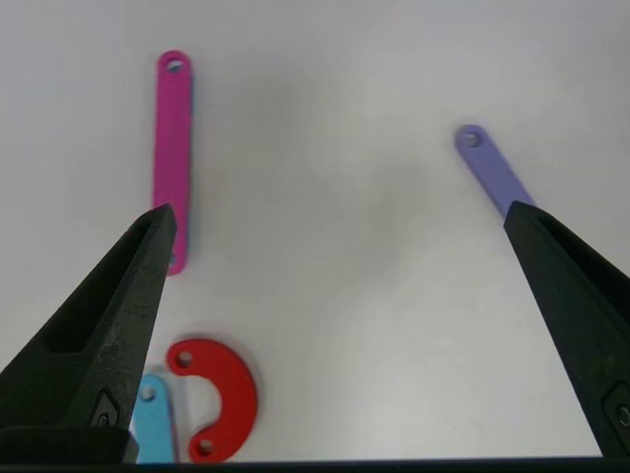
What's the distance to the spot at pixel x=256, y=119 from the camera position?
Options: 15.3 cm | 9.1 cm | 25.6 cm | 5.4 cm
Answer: 25.6 cm
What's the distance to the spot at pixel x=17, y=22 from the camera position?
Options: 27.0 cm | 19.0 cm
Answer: 27.0 cm
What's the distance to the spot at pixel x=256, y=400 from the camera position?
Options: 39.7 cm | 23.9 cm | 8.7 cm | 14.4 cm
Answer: 23.9 cm
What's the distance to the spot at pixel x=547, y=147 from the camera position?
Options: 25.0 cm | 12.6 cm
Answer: 25.0 cm
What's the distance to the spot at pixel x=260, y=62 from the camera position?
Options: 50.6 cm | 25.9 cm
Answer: 25.9 cm
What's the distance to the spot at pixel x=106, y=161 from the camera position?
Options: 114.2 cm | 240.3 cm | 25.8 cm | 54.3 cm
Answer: 25.8 cm
